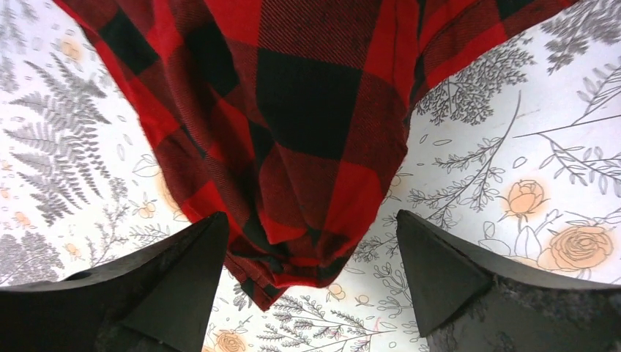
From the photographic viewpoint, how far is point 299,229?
0.550 ft

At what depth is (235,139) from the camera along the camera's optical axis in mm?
174

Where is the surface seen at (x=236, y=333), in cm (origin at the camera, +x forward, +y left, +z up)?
(26.3, 6.4, -12.8)

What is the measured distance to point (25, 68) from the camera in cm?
23.2

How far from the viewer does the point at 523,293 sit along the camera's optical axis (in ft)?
0.19

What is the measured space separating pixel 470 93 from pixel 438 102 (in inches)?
0.61

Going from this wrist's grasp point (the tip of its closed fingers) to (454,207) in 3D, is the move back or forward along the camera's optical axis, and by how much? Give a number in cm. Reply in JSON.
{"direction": "forward", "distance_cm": 2.8}

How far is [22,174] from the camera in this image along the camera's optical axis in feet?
0.90

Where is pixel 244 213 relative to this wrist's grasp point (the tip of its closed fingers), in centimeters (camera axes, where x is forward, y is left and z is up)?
(3.9, 4.0, -0.2)

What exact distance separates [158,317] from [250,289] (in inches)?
5.92

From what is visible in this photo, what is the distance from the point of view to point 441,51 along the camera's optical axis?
147 millimetres

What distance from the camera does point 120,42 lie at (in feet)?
0.62

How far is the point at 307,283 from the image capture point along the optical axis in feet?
0.61

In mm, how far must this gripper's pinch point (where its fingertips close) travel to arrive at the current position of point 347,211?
17

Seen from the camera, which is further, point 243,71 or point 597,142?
point 597,142

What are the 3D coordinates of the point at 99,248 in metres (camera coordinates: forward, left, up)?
(0.276, 0.188, -0.060)

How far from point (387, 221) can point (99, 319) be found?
15.6 centimetres

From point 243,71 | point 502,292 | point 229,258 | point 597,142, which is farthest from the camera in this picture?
point 229,258

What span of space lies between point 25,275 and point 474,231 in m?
0.42

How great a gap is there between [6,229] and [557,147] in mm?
452

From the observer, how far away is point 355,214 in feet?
0.50

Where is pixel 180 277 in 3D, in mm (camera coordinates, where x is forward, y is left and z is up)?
(97, 41, -30)

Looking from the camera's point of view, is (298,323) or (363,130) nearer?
(363,130)

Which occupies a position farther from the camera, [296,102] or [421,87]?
[421,87]

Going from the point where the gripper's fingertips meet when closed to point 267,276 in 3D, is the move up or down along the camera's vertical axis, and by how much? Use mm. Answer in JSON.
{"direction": "down", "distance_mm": 46}

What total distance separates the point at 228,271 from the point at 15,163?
21.2 centimetres

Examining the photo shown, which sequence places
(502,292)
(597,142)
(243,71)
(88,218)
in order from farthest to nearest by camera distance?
(88,218), (597,142), (243,71), (502,292)
